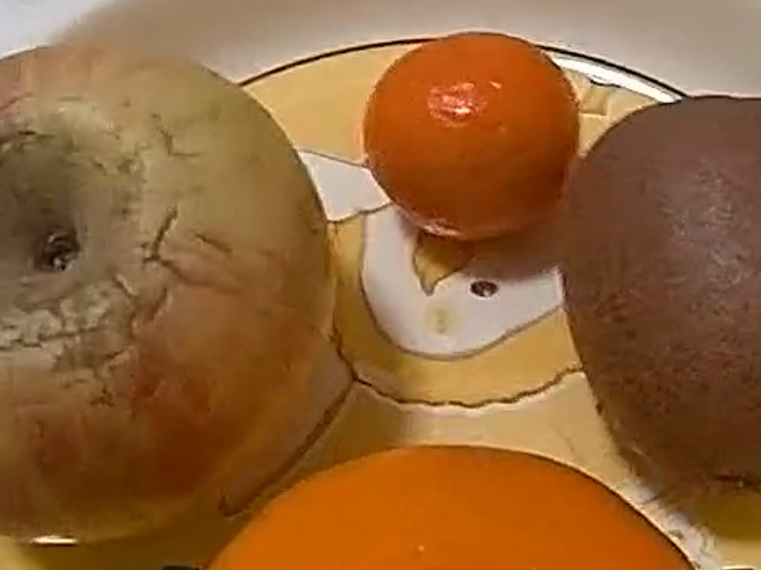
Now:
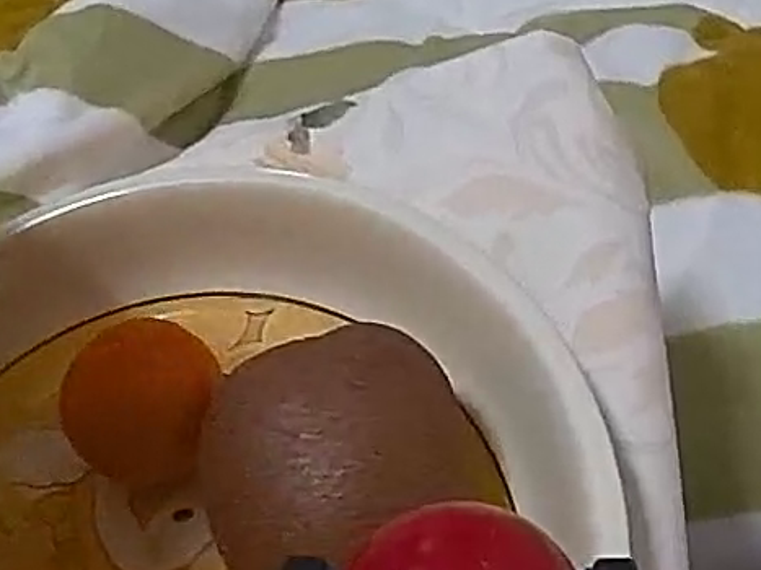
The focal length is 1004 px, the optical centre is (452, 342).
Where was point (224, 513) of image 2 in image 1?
[598, 274]
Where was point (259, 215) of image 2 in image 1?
out of view
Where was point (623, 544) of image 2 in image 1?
out of view
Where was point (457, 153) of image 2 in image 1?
out of view
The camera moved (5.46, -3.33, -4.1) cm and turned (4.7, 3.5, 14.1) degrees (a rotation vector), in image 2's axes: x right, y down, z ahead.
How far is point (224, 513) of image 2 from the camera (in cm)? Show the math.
Same point in image 1: (598, 274)
Lens distortion: small
With the camera's turn undone = (598, 274) rotated by (-4.7, -3.5, -14.1) degrees = (525, 330)
Shift in x = 525 − 224 = 301 px
Pixels from centre = 525 − 452 = 73 px
Depth = (focal length × move right − pixels from centre × move ahead) ÷ shift = (1004 × 5.46 − 73 × (-4.1)) ÷ 301 = (5481.84 − (-299.3)) ÷ 301 = 5781.14 ÷ 301 = 19.2 cm
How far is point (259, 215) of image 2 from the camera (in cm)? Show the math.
Same point in image 1: out of view, so can't triangulate
Estimated depth ≈ 23.4 cm
